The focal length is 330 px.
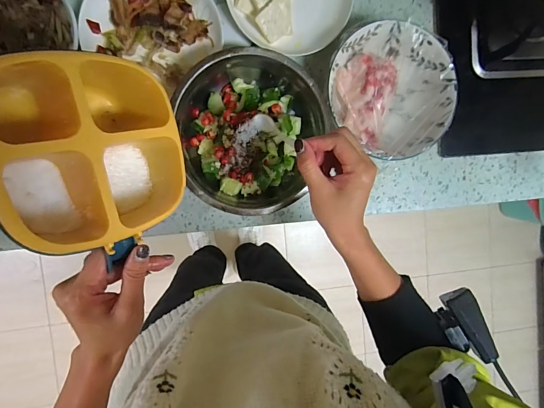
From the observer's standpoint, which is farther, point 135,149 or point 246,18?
point 246,18

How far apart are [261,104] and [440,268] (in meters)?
1.405

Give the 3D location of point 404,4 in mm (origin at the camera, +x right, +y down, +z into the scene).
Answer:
(196, -296, 492)

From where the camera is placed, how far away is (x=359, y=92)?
451 mm

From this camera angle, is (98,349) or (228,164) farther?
(228,164)

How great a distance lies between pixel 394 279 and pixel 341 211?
0.102 meters

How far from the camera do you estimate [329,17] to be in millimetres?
461

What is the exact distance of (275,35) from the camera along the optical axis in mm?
446

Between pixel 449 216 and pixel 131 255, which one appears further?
pixel 449 216

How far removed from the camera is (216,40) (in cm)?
43.7

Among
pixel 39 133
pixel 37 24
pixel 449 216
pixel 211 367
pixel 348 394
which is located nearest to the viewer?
pixel 348 394

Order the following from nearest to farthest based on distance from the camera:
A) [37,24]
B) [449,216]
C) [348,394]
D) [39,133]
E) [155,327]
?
[348,394] < [39,133] < [37,24] < [155,327] < [449,216]

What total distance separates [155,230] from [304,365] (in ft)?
0.971

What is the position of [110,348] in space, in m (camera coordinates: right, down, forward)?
(-0.136, 0.122, 0.280)

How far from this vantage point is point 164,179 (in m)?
0.311

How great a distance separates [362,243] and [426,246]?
4.042 ft

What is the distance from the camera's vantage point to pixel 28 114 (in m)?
0.259

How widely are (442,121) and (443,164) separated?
0.308 ft

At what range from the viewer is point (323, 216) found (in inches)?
12.53

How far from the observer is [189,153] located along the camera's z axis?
17.49 inches

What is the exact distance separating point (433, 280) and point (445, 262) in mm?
101

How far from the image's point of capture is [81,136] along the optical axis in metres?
0.225

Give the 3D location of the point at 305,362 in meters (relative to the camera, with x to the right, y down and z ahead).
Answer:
(0.027, 0.127, 0.265)
